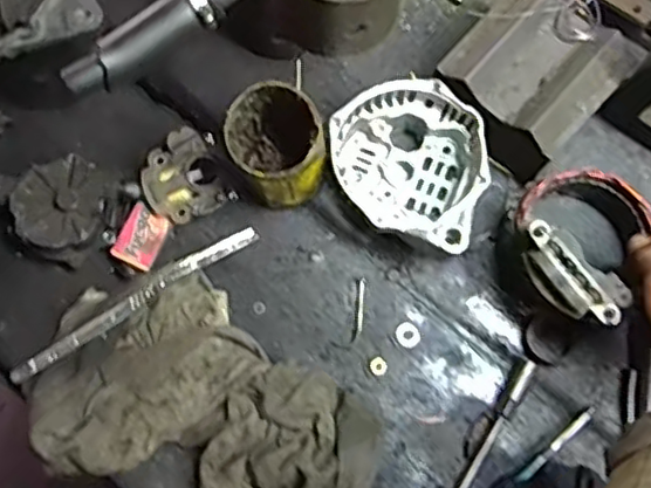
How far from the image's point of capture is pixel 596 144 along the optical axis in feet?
2.201

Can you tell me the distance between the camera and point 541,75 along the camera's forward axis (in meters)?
0.601

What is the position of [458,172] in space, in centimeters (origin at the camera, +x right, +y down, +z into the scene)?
(11.7, -6.4, 64.8)

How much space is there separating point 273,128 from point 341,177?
3.35 inches

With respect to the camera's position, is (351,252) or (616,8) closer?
(351,252)

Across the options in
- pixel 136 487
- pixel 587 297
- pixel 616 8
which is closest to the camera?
pixel 587 297

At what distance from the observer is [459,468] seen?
0.604 meters

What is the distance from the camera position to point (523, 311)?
63.3 cm

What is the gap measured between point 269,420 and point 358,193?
0.645 ft

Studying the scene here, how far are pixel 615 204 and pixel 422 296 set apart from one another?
0.186 metres

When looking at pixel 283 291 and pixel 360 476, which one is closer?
pixel 360 476

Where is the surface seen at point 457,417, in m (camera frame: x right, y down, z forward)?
(0.109, 0.143, 0.616)

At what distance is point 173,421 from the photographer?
59.6 centimetres

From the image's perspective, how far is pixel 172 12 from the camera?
428mm

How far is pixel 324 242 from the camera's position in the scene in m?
0.647

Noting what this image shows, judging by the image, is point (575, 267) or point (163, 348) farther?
point (163, 348)

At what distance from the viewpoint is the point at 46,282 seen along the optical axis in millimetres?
638

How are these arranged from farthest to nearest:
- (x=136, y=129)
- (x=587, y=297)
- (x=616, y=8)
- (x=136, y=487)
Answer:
1. (x=616, y=8)
2. (x=136, y=129)
3. (x=136, y=487)
4. (x=587, y=297)

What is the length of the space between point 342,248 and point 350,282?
0.031 meters

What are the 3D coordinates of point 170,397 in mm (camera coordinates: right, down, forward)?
(-128, 126, 601)

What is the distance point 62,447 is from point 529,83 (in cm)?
47.8

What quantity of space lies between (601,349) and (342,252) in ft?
0.761

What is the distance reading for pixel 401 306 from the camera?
0.635m
